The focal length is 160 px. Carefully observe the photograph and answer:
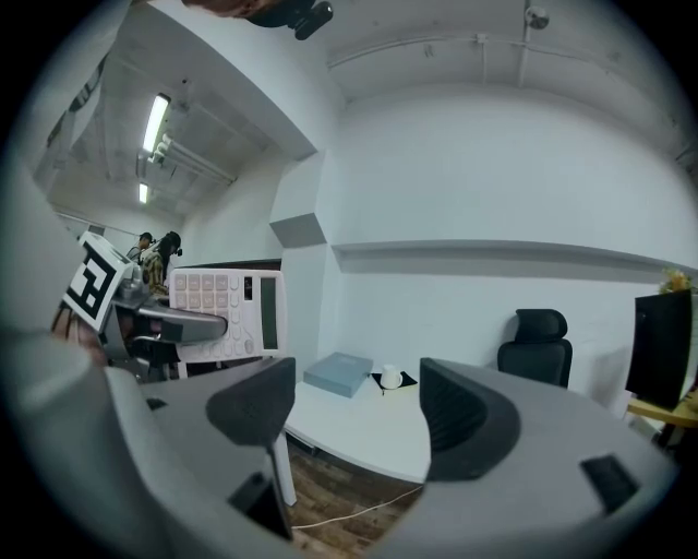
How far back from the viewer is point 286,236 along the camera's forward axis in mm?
1078

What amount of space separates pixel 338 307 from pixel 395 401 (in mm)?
670

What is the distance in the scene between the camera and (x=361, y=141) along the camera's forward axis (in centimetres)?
106.1

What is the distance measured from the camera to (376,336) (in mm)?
961

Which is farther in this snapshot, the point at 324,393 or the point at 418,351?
the point at 418,351

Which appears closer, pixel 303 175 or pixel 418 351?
pixel 418 351

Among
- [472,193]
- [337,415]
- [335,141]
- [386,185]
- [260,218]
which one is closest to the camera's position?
[337,415]

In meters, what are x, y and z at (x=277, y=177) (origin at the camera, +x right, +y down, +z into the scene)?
(-0.822, -1.091, 1.530)

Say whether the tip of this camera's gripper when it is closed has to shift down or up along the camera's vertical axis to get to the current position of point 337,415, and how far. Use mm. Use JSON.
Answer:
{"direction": "down", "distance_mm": 419}

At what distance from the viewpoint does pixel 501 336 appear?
671 millimetres

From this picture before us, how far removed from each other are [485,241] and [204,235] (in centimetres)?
374.8

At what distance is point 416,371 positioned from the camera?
32.62 inches

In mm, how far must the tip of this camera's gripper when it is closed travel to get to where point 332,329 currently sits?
978

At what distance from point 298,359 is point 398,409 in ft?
2.250

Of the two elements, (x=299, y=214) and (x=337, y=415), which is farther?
(x=299, y=214)

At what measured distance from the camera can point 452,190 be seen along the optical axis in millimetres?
744

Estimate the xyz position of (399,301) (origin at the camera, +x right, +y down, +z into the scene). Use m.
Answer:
(0.274, 0.142, 0.941)

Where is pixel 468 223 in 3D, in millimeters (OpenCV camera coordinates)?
(568, -269, 692)

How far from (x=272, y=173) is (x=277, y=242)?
1010mm

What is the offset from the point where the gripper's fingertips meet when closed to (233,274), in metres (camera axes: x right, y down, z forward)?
(-0.141, -0.057, 0.071)

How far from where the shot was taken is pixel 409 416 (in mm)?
464

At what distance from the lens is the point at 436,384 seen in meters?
0.067

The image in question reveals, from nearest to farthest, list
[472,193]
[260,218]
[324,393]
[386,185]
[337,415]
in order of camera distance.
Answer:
[337,415], [324,393], [472,193], [386,185], [260,218]

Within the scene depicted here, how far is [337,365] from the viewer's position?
77.6cm

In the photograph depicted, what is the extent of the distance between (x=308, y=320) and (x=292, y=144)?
1.206 m

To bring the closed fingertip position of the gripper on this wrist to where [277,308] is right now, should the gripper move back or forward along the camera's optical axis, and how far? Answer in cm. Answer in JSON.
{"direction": "forward", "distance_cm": 9.1}

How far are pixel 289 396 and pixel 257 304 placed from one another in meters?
0.143
